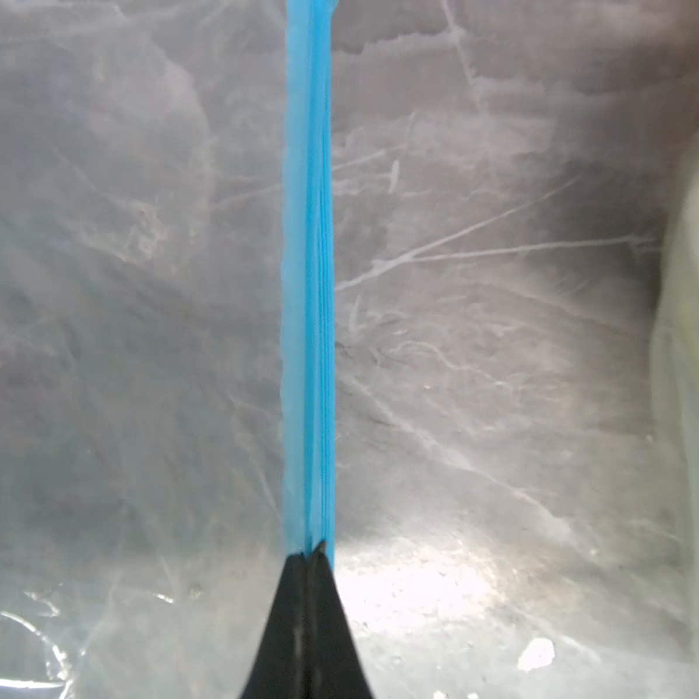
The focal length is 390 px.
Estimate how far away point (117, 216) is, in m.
0.139
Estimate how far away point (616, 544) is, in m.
0.133
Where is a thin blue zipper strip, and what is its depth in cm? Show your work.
Position in the image: (306, 263)
Opposite edges: (282, 281), (334, 281)
Size in pixels = 334 - 282 = 52 px
Real size ≈ 1.8 cm
Distance from the camera = focal length × real size / size in pixels = 390 × 1.8 / 52 = 13.5 cm
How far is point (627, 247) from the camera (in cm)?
13.6
